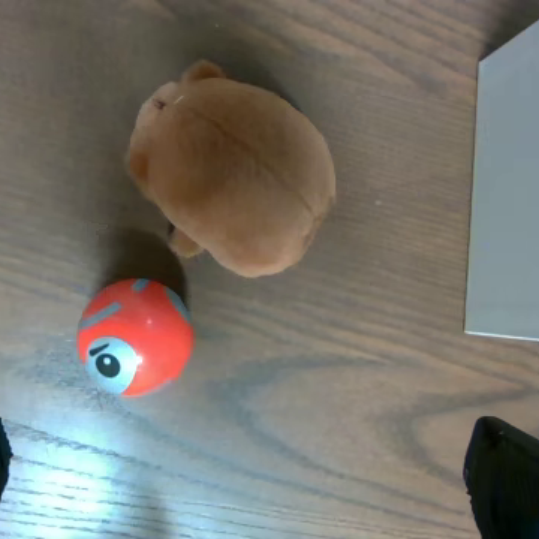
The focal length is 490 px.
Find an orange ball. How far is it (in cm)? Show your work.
Location: (134, 336)
Edge pixels: (109, 285), (160, 387)
Apparent size = √((160 − 109)² + (387 − 285)²) = 114 px
True size ≈ 5.6 cm
Depth = focal length × true size / apparent size = 490 × 5.6 / 114 = 24.1 cm
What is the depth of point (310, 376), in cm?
29.7
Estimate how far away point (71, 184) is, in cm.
28.0
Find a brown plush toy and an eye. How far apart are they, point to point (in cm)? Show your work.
Brown plush toy: pixel (231, 159), depth ≈ 21.6 cm
Eye: pixel (111, 354), depth ≈ 22.3 cm
Offset across the image ≈ 10.3 cm
Depth offset = 22.3 − 21.6 = 0.7 cm
Straight-line distance = √(offset across the image² + depth offset²) = √(10.3² + 0.7²) = 10.3 cm
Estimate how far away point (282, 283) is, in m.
0.30
